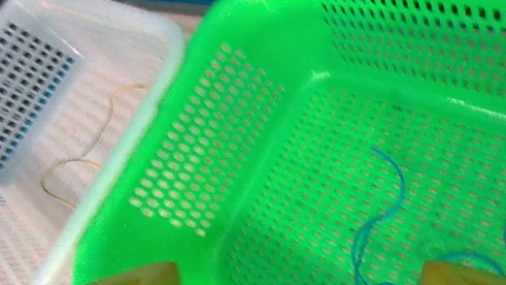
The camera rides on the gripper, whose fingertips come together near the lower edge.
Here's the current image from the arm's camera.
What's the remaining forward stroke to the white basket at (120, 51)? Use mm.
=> 349 millimeters in the pointing direction.
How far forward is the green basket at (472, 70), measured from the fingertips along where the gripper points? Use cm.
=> It's 17 centimeters.
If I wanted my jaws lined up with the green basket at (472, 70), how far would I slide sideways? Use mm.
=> Roughly 107 millimeters to the right for the green basket at (472, 70).
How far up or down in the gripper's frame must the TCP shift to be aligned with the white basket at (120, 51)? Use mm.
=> In the gripper's own frame, the vertical correction needed to align with the white basket at (120, 51) is 39 millimeters down.
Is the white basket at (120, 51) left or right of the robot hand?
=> Left, judging by the image.
